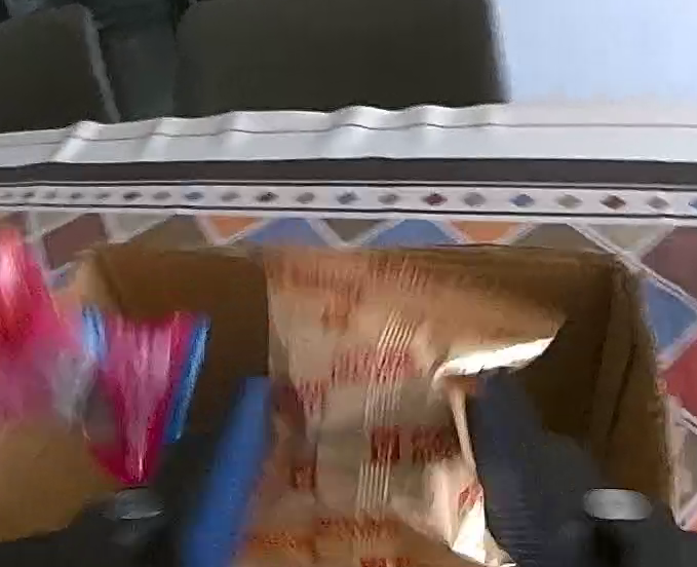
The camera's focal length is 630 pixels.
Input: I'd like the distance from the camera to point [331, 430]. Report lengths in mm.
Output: Its depth is about 115mm.
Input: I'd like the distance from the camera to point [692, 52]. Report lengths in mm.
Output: Its depth is about 1184mm.
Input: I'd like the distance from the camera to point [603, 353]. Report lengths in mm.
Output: Its depth is about 250mm.
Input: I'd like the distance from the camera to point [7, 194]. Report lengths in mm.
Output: Its depth is about 643mm.
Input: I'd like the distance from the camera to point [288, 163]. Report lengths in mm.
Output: Its depth is about 578mm.
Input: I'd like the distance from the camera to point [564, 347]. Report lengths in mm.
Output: Its depth is about 253mm.
